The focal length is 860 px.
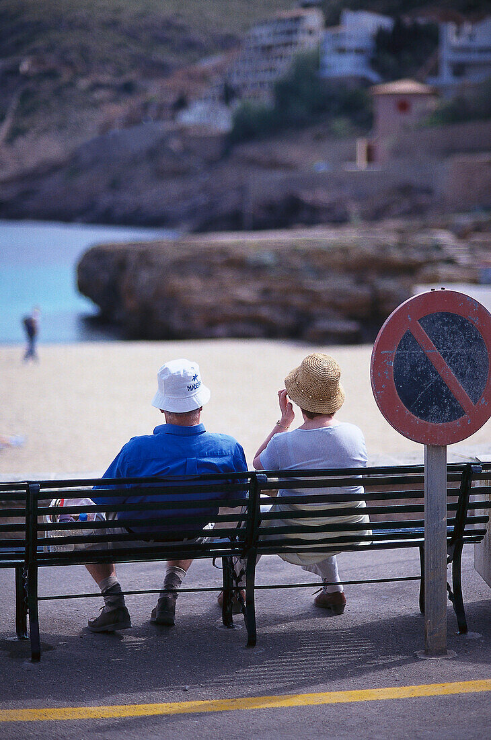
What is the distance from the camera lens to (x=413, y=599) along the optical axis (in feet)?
11.6

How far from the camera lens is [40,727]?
8.07 ft

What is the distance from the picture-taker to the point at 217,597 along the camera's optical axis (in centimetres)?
360

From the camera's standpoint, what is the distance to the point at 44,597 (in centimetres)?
292

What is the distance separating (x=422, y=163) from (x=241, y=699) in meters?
53.1

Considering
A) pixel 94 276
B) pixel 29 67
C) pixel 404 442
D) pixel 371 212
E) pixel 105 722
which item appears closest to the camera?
pixel 105 722

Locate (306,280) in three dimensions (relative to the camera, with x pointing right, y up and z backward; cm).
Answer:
(158, 231, -2230)

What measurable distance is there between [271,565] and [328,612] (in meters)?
0.56

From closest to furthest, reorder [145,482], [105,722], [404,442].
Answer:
[105,722] → [145,482] → [404,442]

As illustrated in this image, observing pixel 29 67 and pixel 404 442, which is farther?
pixel 29 67

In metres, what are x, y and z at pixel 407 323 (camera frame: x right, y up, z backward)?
(0.52, 0.15, -2.79)

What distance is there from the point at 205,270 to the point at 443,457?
20.3 metres

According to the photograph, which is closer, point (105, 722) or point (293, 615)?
point (105, 722)

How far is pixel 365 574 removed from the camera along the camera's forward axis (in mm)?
3789

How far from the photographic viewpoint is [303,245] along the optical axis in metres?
22.7

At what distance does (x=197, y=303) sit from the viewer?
73.9ft

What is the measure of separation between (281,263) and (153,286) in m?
3.65

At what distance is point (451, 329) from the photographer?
2824 millimetres

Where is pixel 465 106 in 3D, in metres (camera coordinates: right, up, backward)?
(15.63, 18.69, -61.12)

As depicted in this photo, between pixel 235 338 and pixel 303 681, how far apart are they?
64.6 ft

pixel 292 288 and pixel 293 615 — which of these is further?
pixel 292 288

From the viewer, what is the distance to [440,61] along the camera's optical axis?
257 ft

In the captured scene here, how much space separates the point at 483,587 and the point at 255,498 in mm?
1269
